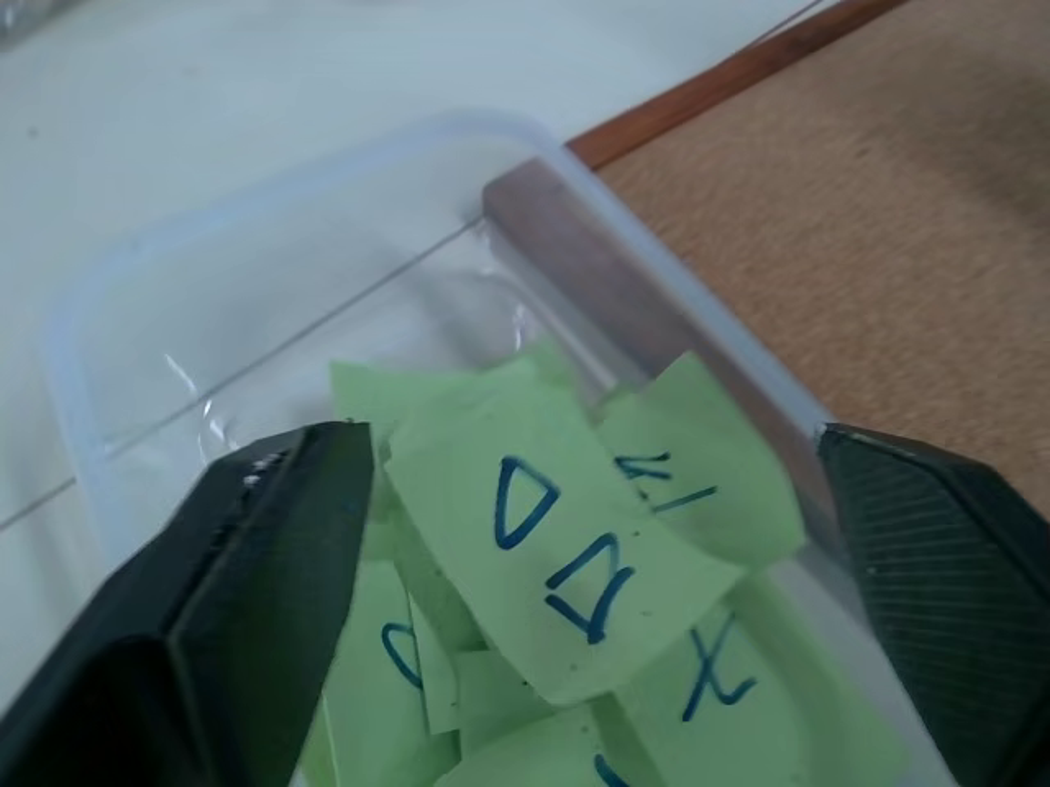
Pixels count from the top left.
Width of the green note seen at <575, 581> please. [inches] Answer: roughly 1.9 in
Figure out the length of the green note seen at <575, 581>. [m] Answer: Maybe 0.072 m.
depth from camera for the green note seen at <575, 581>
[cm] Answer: 14.8 cm or so.
